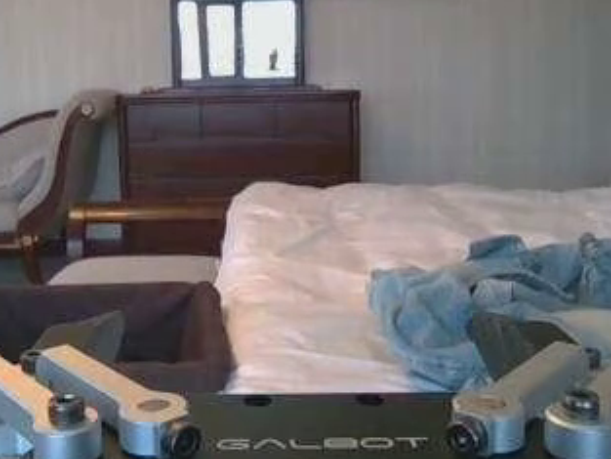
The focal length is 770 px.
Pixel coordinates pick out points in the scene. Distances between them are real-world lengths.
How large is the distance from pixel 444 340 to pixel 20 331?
21.45 inches

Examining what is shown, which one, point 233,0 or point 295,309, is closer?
point 295,309

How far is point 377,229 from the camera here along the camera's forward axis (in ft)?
5.156

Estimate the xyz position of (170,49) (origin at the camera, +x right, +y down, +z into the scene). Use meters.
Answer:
(-0.716, -0.956, 3.995)

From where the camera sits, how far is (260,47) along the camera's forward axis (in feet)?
13.153

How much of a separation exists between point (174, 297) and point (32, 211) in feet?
8.428

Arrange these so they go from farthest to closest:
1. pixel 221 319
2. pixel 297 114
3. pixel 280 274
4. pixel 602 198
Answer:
1. pixel 297 114
2. pixel 602 198
3. pixel 280 274
4. pixel 221 319

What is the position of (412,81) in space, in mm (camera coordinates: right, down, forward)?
(577, -804, 4142)

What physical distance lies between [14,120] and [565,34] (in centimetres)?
299.7

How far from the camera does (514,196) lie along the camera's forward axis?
207.0 centimetres

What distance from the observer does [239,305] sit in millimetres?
1030

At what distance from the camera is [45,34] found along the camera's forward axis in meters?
3.927

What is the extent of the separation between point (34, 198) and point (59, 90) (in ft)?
2.872

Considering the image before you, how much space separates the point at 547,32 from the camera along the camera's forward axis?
415.4 centimetres

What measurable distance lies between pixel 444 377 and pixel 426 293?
9.7 centimetres

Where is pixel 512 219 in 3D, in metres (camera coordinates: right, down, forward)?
(0.450, -0.025, 1.721)

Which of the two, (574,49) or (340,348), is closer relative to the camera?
(340,348)

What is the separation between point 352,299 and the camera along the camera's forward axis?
1107 millimetres

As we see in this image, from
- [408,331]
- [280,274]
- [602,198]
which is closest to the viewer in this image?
[408,331]

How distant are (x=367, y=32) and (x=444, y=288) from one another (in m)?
3.431

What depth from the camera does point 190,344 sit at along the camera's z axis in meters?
0.921

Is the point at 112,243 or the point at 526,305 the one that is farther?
the point at 112,243

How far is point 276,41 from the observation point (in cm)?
401.0
